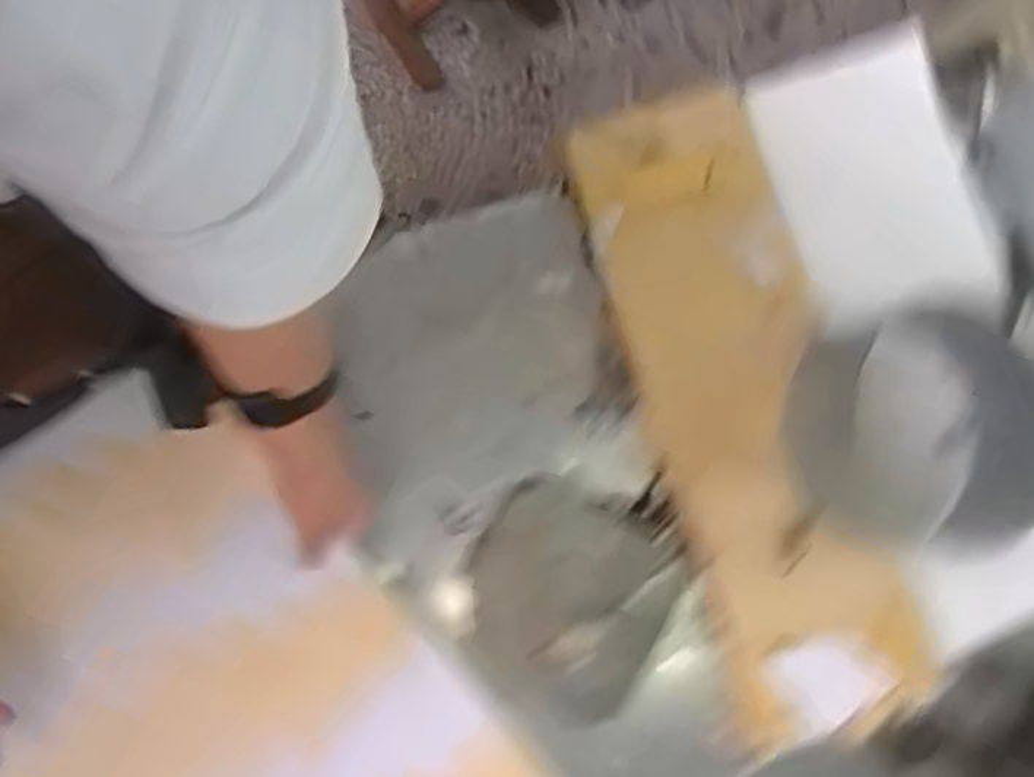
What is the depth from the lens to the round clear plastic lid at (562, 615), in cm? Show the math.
Edge pixels: (629, 511), (528, 696)
Physical span across the line of sight: about 15.4 cm
Apparent span = sqrt((629 - 528)^2 + (696 - 511)^2) = 211 px
Focal length: about 870 px
Distance = focal length * physical span / apparent span = 870 * 15.4 / 211 = 63.5 cm
